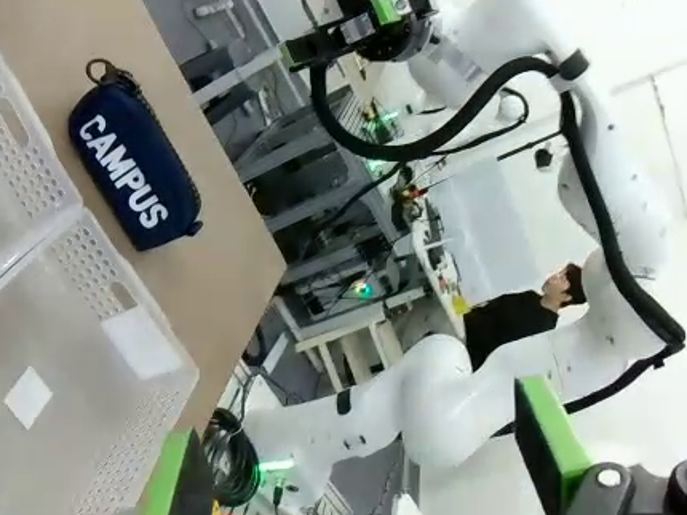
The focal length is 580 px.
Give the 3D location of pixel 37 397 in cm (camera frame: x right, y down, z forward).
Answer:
(-30.0, 13.9, 50.5)

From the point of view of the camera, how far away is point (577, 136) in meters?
0.607

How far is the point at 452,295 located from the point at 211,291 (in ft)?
6.110

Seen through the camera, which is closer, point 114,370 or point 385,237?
point 114,370

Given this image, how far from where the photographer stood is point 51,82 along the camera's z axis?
23.94 inches

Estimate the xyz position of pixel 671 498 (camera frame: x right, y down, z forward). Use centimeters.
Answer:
(5.7, 4.1, 8.3)

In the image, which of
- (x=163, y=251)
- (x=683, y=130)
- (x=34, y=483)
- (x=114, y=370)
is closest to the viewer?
(x=34, y=483)

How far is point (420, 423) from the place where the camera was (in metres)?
0.832

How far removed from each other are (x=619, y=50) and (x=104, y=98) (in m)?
3.541

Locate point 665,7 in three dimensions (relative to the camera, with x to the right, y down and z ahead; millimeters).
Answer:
(2060, -1580, 3060)

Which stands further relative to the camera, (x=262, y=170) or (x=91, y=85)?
(x=262, y=170)

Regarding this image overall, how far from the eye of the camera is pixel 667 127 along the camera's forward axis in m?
3.397

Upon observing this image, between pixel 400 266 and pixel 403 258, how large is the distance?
0.149 feet

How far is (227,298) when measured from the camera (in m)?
0.818

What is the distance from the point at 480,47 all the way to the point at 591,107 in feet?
0.475

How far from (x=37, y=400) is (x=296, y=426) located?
499 mm

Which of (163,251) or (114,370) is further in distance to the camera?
(163,251)

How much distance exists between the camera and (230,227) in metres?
0.892

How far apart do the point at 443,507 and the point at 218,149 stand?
8.072ft

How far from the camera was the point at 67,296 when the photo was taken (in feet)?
1.810

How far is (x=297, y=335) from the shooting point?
2707mm

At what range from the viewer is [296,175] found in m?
2.509

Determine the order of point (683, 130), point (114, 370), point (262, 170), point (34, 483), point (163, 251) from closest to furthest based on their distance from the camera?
point (34, 483) < point (114, 370) < point (163, 251) < point (262, 170) < point (683, 130)
